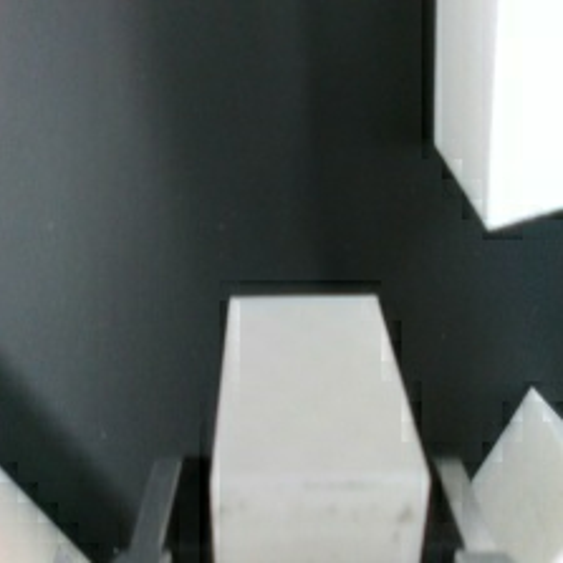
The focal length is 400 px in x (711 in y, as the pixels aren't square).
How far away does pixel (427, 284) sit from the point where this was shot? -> 12.1 centimetres or so.
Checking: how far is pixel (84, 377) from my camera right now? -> 12.6 centimetres, roughly.
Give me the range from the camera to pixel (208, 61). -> It's about 10.1 centimetres away.
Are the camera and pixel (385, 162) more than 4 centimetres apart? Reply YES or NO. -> YES
